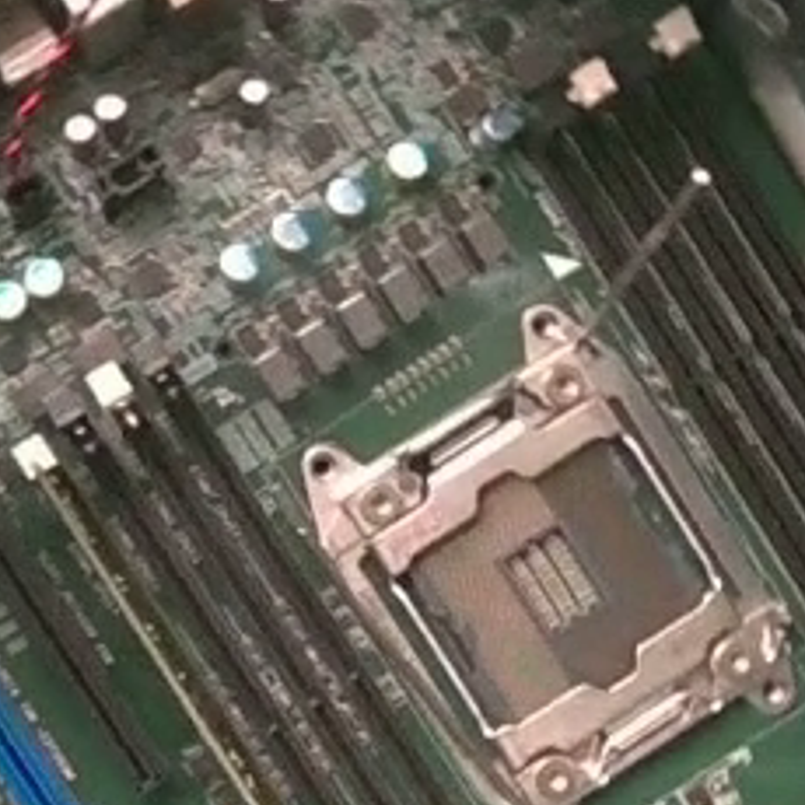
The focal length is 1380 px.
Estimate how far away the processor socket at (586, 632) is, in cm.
29.6
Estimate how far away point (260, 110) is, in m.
0.294
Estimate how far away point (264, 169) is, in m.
0.296
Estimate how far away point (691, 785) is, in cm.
30.2
